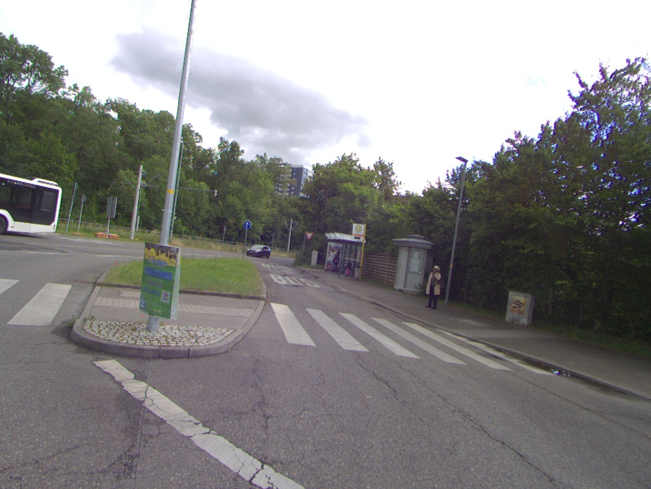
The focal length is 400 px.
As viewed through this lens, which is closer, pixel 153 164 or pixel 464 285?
pixel 464 285

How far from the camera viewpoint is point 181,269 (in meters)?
5.59

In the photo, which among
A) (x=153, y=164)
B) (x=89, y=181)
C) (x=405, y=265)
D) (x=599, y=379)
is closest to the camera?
(x=599, y=379)

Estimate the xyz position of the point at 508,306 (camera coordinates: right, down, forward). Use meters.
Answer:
(7.64, 2.50, 17.00)

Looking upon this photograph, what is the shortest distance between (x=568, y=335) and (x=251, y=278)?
11038mm

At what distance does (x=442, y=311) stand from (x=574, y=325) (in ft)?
18.0

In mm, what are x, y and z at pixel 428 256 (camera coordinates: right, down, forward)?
(4993, 571, 19694)

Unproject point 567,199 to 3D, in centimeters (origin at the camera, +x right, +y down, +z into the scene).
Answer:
(771, -136, 1319)

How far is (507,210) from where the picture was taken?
1428cm

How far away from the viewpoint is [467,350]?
9409 millimetres

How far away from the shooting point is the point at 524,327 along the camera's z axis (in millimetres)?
14176

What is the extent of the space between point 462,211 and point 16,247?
19.7 metres

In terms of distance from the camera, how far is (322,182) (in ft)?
144

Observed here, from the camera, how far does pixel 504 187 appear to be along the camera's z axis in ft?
49.1

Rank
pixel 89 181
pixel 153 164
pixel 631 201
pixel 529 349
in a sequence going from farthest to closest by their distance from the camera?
pixel 89 181, pixel 153 164, pixel 631 201, pixel 529 349

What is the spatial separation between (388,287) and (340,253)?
8.54 m

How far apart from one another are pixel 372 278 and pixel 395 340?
1674cm

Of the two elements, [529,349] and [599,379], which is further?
[529,349]

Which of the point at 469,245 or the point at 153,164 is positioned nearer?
the point at 469,245

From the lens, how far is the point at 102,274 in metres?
11.7

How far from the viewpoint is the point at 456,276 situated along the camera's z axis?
776 inches

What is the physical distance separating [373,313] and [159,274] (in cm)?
835

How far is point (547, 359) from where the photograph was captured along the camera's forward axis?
377 inches
